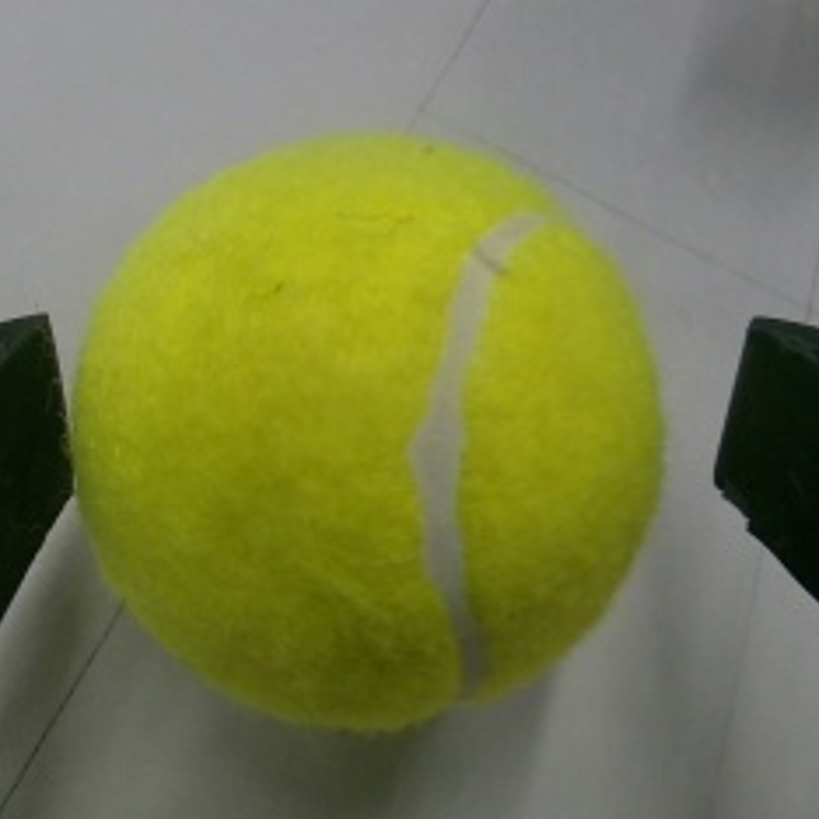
**Question:** how far away is the ball at column 365, row 428 from the camera in this shot
[cm] Reply in plain English.
**Answer:** By my estimate, the ball at column 365, row 428 is 6.0 cm from the camera.

**Question:** Width of the ball at column 365, row 428 greater than 8 cm? Write 1 for yes and 0 for no.
**Answer:** 0

